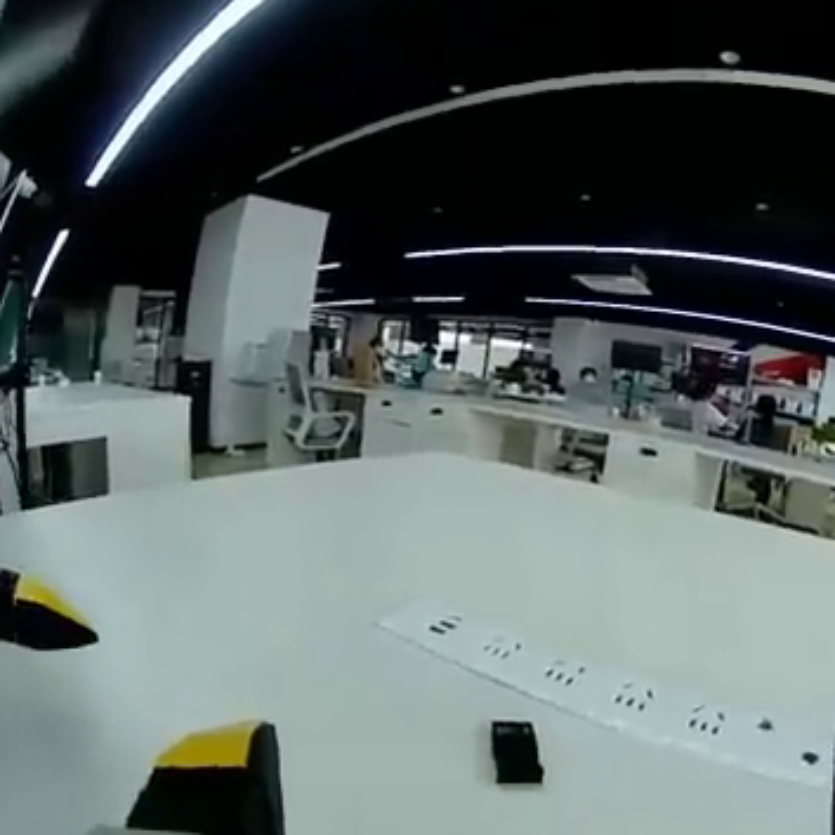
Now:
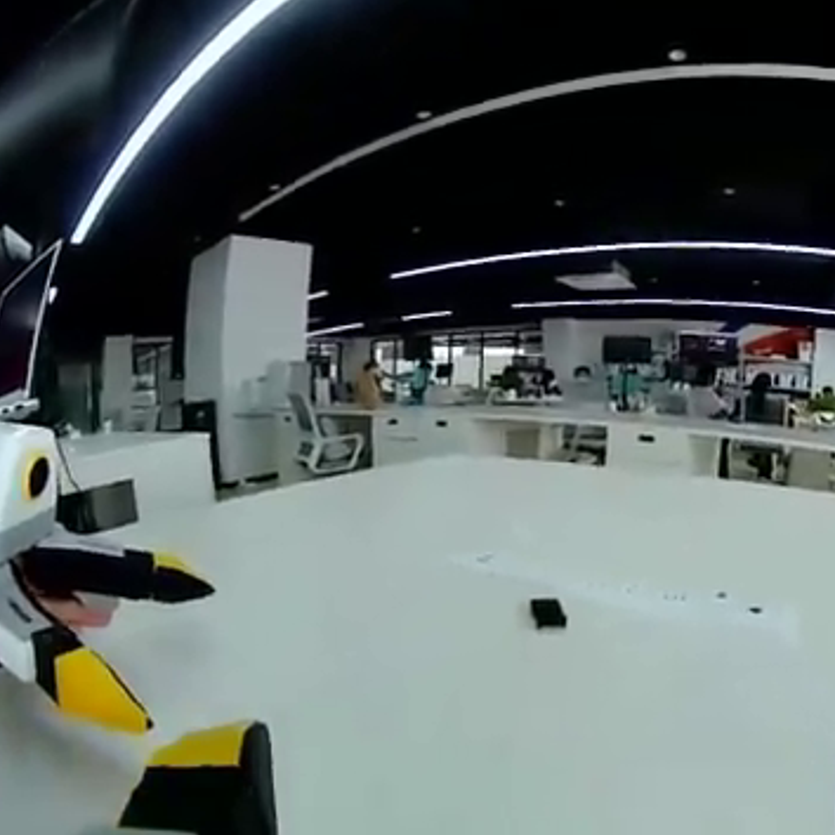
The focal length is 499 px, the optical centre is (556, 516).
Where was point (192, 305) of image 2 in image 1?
[200, 262]
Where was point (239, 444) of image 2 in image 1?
[231, 409]
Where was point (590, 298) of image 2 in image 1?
[605, 300]
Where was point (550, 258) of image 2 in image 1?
[569, 254]
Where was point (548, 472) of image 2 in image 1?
[535, 486]
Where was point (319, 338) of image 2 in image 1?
[327, 310]
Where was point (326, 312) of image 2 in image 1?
[337, 284]
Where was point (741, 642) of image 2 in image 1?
[782, 806]
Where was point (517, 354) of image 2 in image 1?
[524, 349]
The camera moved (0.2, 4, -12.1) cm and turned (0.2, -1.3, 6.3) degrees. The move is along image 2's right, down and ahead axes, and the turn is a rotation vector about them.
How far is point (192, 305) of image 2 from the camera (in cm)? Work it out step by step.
Match in image 1: (200, 262)
Lens distortion: too large to triangulate
Estimated depth ≈ 380.9 cm
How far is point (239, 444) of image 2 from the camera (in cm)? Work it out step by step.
Match in image 1: (231, 409)
Lens distortion: too large to triangulate
Estimated depth ≈ 389.4 cm
